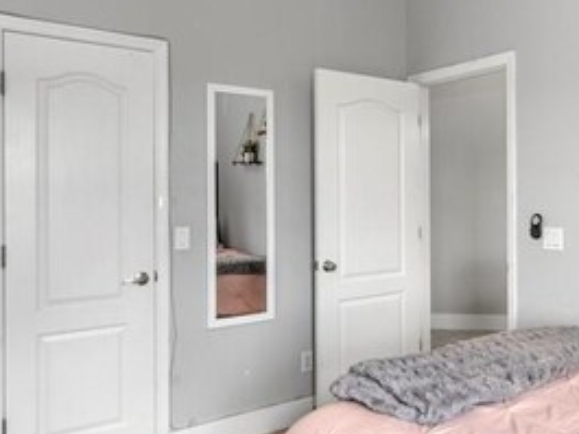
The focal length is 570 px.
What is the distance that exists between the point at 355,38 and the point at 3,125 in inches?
76.7

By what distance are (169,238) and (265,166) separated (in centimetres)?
65

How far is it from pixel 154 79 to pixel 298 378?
182 centimetres

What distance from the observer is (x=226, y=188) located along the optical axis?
313 centimetres

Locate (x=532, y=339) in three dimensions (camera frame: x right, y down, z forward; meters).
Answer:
(0.95, 0.48, 2.09)

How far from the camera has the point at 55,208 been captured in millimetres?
2793

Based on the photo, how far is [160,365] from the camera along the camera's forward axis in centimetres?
301

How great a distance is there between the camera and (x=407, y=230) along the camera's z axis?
137 inches

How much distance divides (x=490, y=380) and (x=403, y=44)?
2594 millimetres

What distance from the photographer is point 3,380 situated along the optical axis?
2.72m

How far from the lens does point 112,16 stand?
290 centimetres

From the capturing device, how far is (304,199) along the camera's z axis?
336 cm

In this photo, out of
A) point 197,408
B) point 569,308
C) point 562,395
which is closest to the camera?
point 562,395

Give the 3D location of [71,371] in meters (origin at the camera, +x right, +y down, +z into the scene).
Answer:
(-0.95, 0.70, 2.85)

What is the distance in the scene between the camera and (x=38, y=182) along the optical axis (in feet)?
9.06

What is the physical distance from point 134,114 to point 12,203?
655mm

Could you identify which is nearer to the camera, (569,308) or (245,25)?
(569,308)

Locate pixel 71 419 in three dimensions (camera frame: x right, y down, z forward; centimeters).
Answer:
(-95, 92, 285)

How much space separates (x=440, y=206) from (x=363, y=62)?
2203 millimetres

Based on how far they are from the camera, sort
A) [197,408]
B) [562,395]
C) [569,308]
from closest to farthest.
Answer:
[562,395] → [569,308] → [197,408]

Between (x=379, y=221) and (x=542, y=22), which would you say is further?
(x=379, y=221)

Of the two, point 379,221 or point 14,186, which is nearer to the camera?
point 14,186

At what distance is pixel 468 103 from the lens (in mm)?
5128
